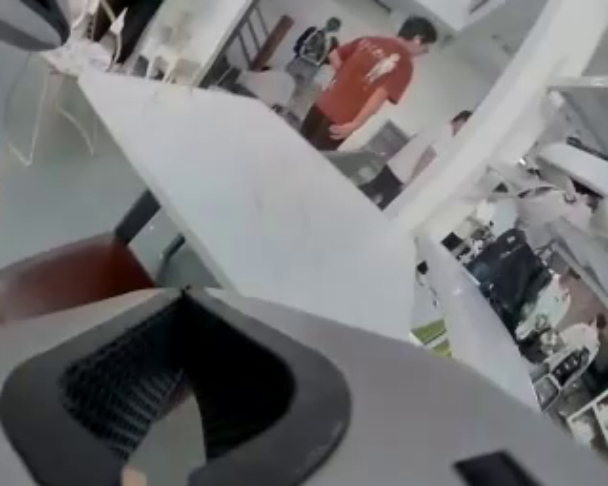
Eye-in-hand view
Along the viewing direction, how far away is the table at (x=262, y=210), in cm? 46.0 cm
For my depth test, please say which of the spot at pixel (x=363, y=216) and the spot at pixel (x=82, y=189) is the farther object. the spot at pixel (x=82, y=189)
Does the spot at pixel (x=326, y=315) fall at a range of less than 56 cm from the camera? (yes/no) yes
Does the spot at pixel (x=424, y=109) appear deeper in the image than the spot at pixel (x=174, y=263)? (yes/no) yes
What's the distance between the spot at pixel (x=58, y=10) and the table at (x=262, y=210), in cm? 38.9 cm
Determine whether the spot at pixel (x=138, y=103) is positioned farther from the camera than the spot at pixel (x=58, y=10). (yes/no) yes
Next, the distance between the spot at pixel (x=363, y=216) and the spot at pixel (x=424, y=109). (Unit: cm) 419.6 cm
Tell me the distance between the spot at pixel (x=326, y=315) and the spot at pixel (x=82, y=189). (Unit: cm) 116.3 cm
